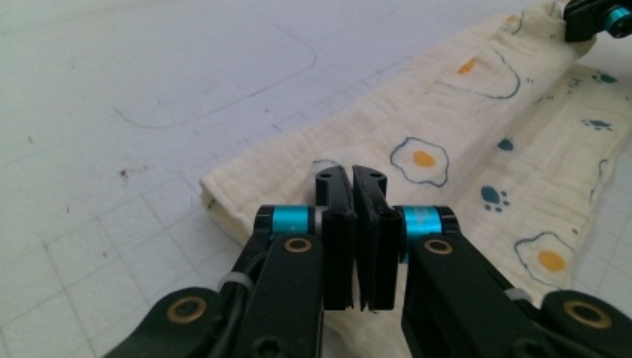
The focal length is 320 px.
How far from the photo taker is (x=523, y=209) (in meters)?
0.165

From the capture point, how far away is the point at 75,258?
0.128 meters

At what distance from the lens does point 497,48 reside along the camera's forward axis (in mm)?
228

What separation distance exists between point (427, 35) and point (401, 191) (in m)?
0.220

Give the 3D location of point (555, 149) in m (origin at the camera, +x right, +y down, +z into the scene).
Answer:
(0.148, -0.018, 0.199)

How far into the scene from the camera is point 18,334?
0.109 m

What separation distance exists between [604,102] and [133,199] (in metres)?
0.323

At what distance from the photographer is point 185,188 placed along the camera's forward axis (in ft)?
0.509

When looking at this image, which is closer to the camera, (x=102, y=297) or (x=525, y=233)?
(x=102, y=297)

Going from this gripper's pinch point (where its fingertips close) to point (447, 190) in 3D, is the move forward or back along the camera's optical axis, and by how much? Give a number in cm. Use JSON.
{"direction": "forward", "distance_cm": 3.6}

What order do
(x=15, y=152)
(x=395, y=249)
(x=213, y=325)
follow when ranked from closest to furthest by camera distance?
(x=213, y=325), (x=395, y=249), (x=15, y=152)

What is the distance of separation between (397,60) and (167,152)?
0.603ft

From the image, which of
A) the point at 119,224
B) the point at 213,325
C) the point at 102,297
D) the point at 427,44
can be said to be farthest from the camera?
the point at 427,44

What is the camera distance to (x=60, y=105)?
18.6 cm

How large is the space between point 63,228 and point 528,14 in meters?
0.320

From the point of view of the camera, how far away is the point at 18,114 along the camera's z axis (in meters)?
0.179

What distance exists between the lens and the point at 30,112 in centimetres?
18.0

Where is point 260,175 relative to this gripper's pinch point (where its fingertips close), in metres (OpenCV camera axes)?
(-0.034, -0.009, 0.029)

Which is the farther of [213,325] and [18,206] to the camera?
[18,206]

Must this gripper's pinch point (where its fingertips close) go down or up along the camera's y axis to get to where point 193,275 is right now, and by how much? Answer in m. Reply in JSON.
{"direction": "down", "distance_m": 0.031}

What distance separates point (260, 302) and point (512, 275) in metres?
0.129

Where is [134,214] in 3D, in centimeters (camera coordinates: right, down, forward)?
(-8.1, 1.6, 14.3)

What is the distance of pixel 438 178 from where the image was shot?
142 millimetres

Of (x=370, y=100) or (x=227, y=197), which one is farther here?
(x=370, y=100)

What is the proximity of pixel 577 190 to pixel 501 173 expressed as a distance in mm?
42

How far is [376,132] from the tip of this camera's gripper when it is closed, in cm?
6.2

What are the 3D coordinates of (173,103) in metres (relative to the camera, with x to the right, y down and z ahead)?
(-0.087, -0.046, 0.196)
